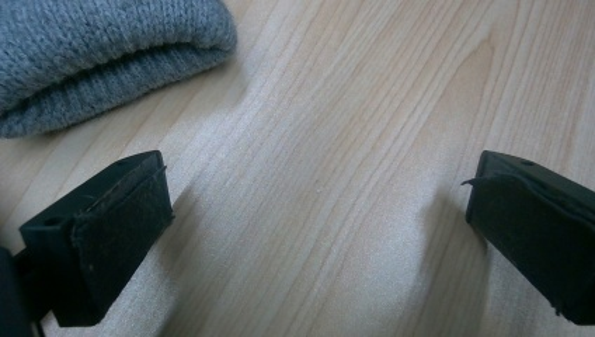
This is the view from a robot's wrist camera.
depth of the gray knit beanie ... 83 mm
